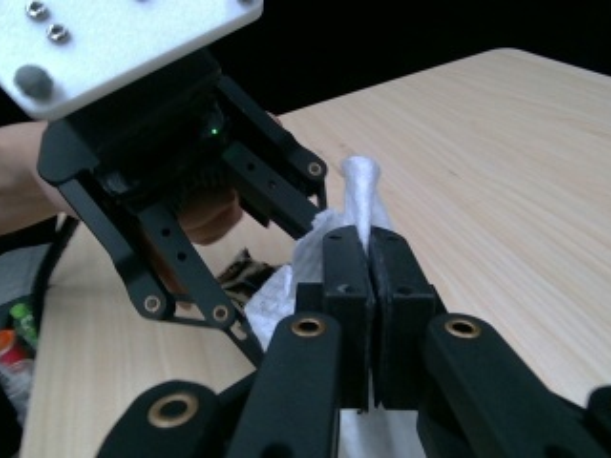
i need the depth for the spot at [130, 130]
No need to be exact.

12 cm

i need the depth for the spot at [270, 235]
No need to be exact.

33 cm

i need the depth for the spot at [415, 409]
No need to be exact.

8 cm

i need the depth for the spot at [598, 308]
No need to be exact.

23 cm

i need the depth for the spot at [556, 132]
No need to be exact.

38 cm

